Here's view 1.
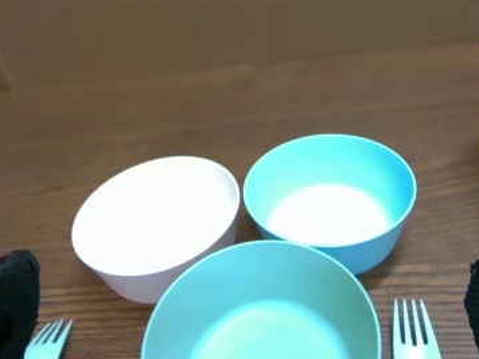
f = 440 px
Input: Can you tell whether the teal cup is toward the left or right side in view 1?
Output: Right.
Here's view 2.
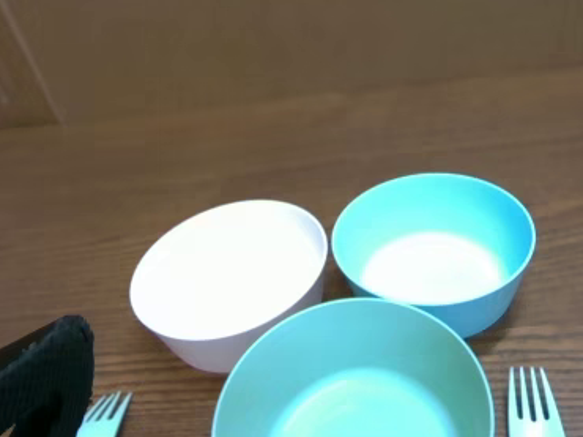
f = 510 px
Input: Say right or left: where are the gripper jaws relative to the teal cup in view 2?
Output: Left.
